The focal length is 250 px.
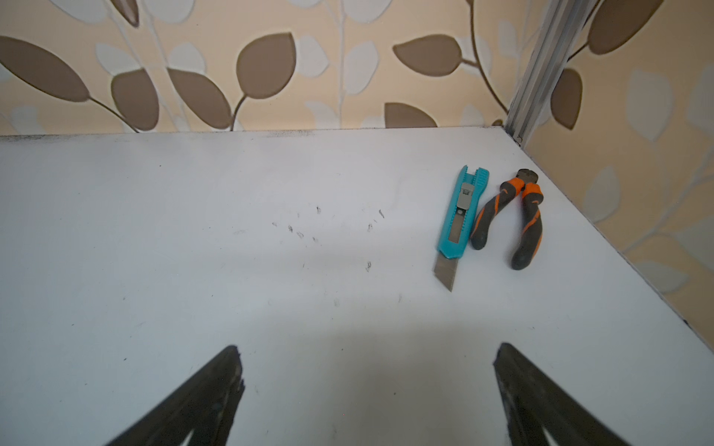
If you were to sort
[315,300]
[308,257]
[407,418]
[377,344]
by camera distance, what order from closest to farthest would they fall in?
[407,418], [377,344], [315,300], [308,257]

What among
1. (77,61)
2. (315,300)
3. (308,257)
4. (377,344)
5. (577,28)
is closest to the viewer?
(377,344)

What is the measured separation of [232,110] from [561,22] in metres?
0.503

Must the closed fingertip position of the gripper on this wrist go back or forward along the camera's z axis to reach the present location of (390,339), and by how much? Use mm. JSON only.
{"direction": "forward", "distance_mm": 89}

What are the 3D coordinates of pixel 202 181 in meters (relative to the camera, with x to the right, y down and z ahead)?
(-0.209, -0.045, 0.325)

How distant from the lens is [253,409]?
0.508 ft

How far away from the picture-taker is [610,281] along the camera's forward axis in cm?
22.1

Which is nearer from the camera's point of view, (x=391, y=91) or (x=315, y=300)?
(x=315, y=300)

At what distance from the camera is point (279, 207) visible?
288mm

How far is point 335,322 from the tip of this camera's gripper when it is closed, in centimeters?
10.4

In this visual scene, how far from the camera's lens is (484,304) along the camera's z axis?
20.3 centimetres

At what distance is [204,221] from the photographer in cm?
27.2

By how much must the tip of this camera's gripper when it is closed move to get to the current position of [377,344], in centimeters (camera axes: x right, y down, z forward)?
(1.0, 3.5, 8.7)

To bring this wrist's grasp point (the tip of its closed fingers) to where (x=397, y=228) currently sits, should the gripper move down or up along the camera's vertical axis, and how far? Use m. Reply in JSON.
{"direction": "up", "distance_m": 0.041}

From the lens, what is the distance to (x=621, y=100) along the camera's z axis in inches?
10.73

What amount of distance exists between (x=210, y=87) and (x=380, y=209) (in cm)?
34.4

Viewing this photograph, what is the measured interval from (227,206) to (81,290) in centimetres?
13.3

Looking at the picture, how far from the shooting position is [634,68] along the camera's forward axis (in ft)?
0.854

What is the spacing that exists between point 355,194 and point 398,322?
15.6 cm

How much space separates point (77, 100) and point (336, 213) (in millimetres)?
477

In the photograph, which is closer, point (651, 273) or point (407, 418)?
point (407, 418)

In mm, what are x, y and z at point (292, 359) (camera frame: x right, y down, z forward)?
(-49, 92, 175)

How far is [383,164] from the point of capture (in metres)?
0.353

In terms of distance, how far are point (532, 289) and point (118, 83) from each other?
0.609 meters

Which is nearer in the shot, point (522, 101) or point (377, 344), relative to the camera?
point (377, 344)

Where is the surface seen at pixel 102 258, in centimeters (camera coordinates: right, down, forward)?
(-24.8, 3.5, 23.8)

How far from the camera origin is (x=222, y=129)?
0.438 meters
